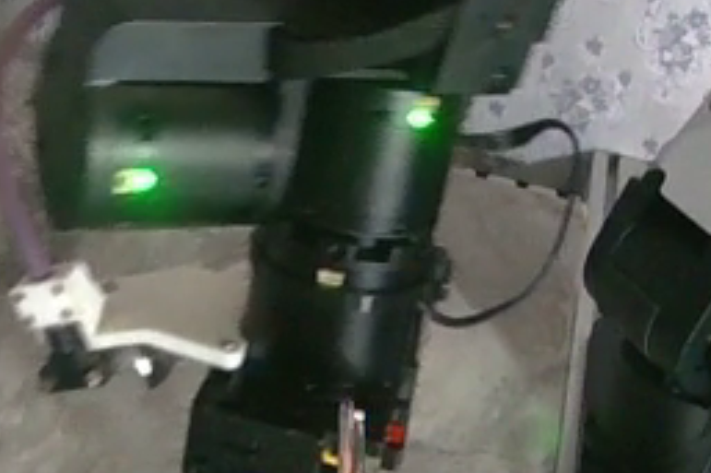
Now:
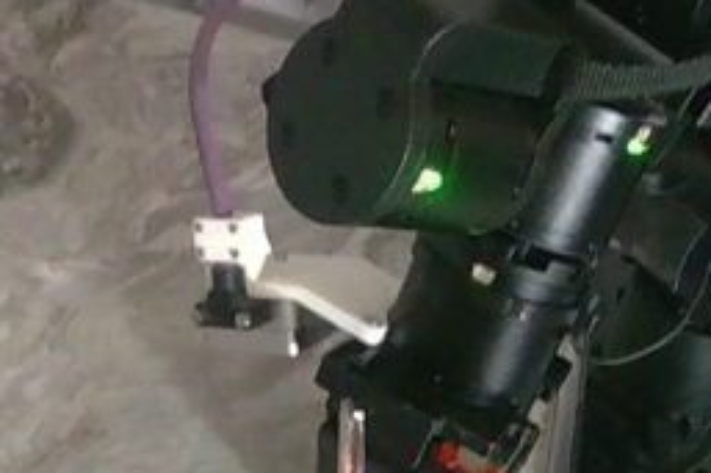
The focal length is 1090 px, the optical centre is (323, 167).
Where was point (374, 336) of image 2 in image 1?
moved
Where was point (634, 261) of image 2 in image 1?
[619, 332]
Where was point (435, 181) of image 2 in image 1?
moved
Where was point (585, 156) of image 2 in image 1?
moved
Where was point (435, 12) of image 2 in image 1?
moved
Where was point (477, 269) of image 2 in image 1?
moved
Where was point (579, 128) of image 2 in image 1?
moved
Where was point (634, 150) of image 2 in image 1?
moved
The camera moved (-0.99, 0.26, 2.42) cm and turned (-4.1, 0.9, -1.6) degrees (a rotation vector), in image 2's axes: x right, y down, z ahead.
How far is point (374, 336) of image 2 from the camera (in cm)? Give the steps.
Same point in image 1: it moved, so can't triangulate
Depth ≈ 37.0 cm
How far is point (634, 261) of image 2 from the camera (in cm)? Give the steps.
Same point in image 1: (619, 332)
Lens distortion: small
With the camera's turn undone = (619, 332) rotated by (4.1, -0.9, 1.6) degrees = (595, 260)
Shift in x = 595 - 634 = -39 px
Pixels from centre = 595 - 323 = 272 px
Depth = (focal length × move right - pixels from centre × move ahead) / shift = (1090 × (-0.99) - 272 × 2.42) / (-39) = (-1079.1 - 658.24) / (-39) = -1737.34 / (-39) = 44.5 cm
